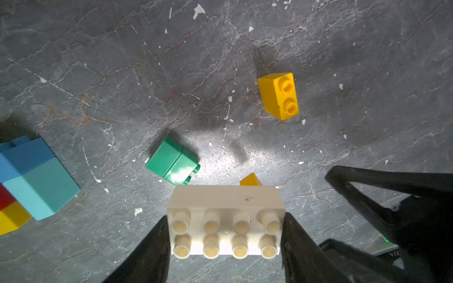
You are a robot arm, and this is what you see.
Q: To crop away whatever lies beyond the green lego brick seen at (162, 159), on the side opposite the blue brick seen at (40, 152), which edge of the image would you trim, right or left?
A: right
Q: If the green lego brick seen at (162, 159) were pushed directly away from the blue brick seen at (40, 152), would it move to the right or left in the image?
A: right
